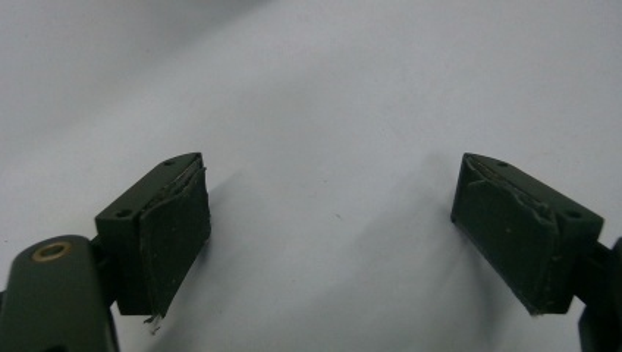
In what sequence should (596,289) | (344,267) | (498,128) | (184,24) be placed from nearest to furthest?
(596,289), (344,267), (498,128), (184,24)

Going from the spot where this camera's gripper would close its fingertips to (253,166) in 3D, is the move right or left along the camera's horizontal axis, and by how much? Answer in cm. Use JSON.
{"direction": "left", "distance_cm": 3.0}

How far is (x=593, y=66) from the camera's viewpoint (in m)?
0.136

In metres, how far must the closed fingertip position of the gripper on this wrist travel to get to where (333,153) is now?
0.011

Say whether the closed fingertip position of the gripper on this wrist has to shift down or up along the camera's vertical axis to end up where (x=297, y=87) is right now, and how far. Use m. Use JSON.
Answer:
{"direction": "up", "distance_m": 0.038}

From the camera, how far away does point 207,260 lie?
99 millimetres

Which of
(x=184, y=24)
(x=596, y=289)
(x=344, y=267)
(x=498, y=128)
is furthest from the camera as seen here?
(x=184, y=24)

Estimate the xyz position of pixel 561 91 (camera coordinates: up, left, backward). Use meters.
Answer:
(0.035, -0.103, -0.130)

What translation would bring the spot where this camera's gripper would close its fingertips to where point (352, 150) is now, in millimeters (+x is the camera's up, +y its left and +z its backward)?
(11, -5, -5)

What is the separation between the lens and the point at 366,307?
0.306 ft

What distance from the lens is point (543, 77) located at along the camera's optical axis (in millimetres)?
133

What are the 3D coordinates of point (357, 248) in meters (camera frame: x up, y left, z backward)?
(-0.023, -0.015, -0.101)

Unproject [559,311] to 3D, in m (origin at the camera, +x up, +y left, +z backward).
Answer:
(-0.029, -0.053, -0.067)

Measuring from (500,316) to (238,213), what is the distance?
86 mm

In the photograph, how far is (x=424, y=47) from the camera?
139mm

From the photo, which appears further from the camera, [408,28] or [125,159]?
[408,28]

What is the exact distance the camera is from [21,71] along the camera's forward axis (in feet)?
0.429

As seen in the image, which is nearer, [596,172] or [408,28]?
[596,172]

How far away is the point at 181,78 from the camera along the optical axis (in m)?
0.130

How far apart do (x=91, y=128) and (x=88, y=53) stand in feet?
0.133

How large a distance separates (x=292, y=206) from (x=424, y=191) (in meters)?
0.046

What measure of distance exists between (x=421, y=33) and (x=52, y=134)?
15.7 cm

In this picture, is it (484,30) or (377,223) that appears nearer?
(377,223)

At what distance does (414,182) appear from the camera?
11.1cm

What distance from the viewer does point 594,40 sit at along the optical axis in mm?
142

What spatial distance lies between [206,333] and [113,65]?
0.374 ft

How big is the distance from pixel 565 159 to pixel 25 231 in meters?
0.188
